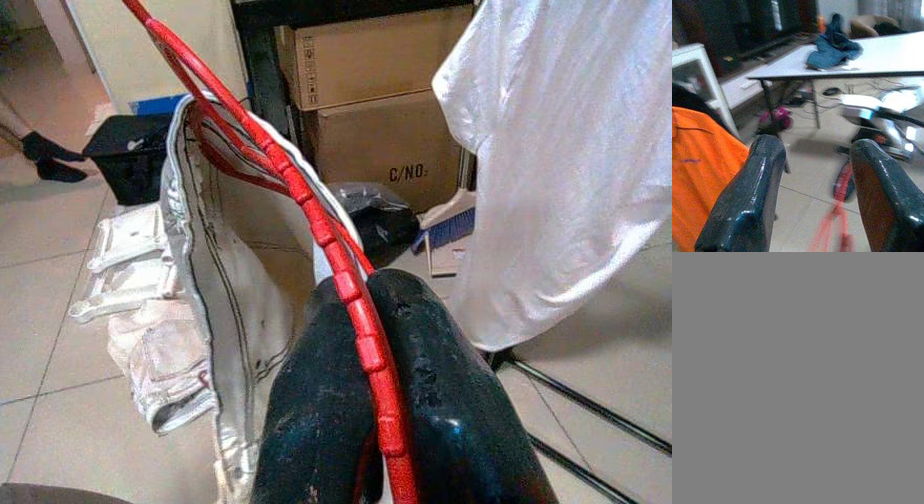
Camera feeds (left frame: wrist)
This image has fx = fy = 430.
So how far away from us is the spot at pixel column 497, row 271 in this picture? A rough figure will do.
About 632 millimeters.
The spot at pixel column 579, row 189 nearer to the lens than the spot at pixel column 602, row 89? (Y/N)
N
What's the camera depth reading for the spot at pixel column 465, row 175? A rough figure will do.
Somewhere near 1063 millimeters.
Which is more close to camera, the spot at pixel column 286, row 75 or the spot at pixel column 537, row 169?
The spot at pixel column 537, row 169 is nearer the lens.
